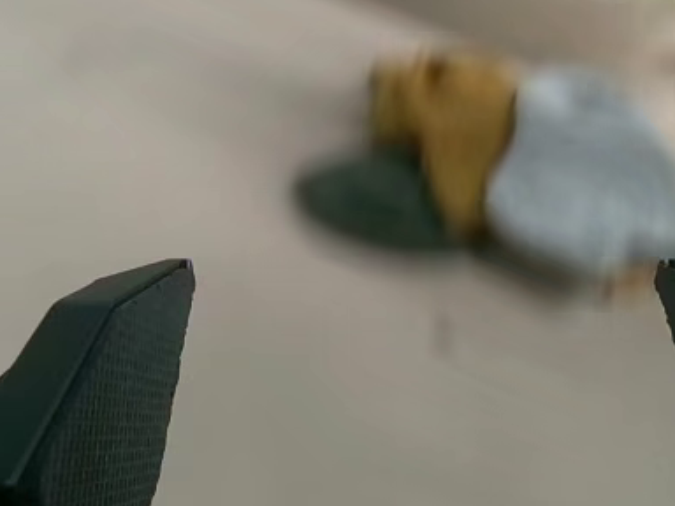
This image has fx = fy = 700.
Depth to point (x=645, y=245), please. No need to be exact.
24 cm
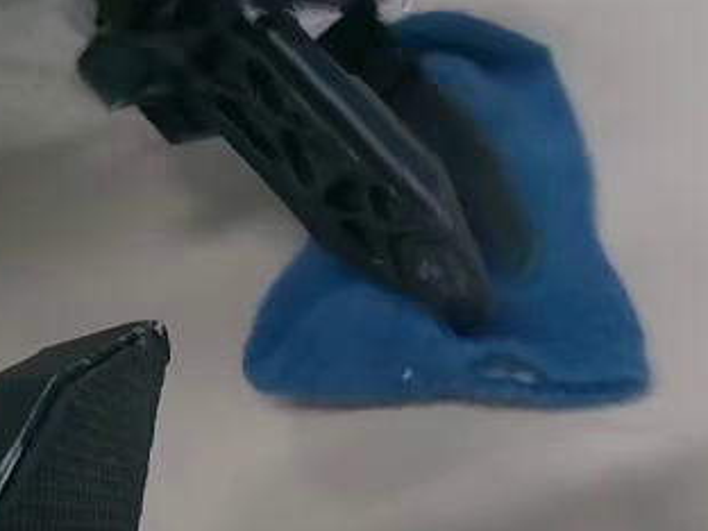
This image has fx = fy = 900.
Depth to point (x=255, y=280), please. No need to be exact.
21 cm
